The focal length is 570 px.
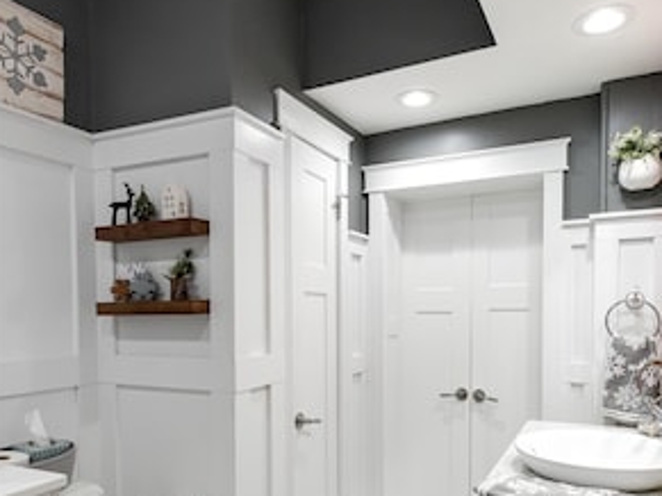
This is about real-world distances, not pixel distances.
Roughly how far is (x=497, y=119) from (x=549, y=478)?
1726 millimetres

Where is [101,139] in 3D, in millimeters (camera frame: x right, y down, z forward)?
(-753, -337, 2019)

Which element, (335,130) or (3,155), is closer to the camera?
(3,155)

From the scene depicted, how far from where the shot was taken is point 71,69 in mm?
2034

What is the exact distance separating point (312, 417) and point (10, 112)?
1.38 m

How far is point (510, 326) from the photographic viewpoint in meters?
2.67

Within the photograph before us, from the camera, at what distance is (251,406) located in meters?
1.80

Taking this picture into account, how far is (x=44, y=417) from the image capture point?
1.76 m

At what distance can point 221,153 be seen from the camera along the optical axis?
71.6 inches

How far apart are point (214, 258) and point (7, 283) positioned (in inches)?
23.5

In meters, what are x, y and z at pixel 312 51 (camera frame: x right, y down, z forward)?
(-0.06, -0.70, 2.30)

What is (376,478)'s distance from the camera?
268cm

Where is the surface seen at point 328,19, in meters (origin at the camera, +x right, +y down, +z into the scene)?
(0.00, -0.80, 2.28)

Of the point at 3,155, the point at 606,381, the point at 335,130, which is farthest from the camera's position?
the point at 335,130

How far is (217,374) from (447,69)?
1.32 m

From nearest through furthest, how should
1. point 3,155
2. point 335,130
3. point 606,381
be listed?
1. point 3,155
2. point 606,381
3. point 335,130

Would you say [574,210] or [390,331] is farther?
[390,331]

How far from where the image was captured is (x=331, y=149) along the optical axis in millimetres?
2455

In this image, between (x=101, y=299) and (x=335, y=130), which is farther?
(x=335, y=130)

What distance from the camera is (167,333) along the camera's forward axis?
1.85 m

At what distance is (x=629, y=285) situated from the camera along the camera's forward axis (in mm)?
2099

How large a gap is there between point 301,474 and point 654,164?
5.47 ft

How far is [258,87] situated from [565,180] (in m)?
1.29
